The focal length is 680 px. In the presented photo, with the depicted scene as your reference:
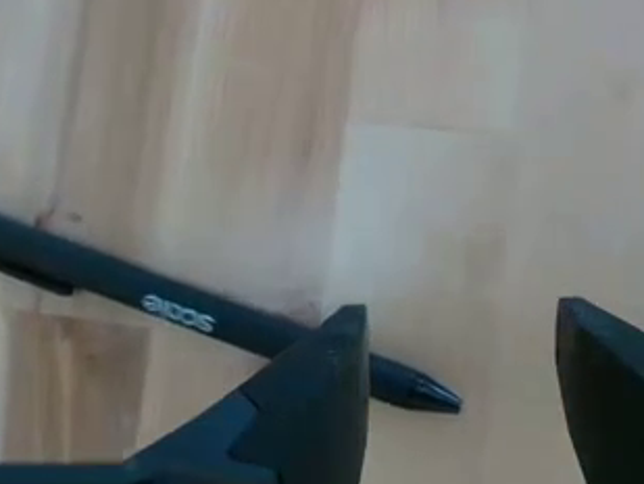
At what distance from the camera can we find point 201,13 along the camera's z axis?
18.3 cm

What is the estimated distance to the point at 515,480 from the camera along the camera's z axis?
15.8cm

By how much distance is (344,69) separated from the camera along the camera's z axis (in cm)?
17.4

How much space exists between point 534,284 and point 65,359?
12.1 cm

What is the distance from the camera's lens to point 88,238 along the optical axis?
0.184 meters

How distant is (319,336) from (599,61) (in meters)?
0.113

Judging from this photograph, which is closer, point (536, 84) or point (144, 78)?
point (536, 84)

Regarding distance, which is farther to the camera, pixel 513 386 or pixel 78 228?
pixel 78 228

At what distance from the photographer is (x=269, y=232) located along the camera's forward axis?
17.4cm

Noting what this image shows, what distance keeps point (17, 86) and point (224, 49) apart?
0.058 m

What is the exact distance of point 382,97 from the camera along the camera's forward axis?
171 millimetres

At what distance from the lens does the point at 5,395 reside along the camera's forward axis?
0.607ft

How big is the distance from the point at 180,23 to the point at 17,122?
0.052 metres

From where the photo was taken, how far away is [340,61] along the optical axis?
17.4cm

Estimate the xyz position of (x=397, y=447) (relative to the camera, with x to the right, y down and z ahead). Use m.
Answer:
(0.019, 0.050, 0.164)

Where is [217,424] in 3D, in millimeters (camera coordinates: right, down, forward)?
(-10, 18, 68)

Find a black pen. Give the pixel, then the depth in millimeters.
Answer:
(192, 313), 170 millimeters
